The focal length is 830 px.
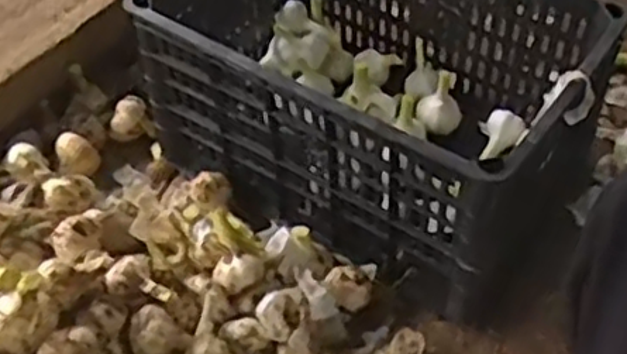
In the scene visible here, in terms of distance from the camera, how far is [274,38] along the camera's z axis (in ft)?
3.46

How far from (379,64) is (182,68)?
0.837 ft

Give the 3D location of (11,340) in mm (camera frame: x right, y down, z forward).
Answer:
(-243, 133, 703)

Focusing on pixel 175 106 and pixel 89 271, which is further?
pixel 175 106

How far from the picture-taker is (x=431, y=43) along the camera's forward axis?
1.02 metres

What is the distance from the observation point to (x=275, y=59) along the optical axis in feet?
3.44

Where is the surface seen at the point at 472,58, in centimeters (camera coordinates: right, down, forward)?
(19.3, -14.3, 99.1)

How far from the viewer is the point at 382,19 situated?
1.05 m

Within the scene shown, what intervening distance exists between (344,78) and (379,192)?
26.2cm

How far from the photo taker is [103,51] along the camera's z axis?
3.552 ft

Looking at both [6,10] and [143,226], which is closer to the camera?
[143,226]

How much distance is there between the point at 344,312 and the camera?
33.40 inches

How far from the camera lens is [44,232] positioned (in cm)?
87.6

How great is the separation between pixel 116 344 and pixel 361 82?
0.41 metres

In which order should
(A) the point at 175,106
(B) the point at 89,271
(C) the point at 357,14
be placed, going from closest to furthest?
(B) the point at 89,271
(A) the point at 175,106
(C) the point at 357,14

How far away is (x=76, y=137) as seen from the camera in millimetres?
991

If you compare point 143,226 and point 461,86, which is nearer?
point 143,226

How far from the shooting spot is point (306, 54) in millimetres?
1013

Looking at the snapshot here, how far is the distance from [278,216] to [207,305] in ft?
0.54

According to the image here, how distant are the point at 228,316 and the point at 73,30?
450mm

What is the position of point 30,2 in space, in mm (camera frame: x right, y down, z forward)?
(-358, -223, 1095)

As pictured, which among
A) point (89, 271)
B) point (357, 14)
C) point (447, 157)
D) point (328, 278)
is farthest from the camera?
point (357, 14)

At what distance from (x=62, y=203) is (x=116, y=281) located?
0.14m
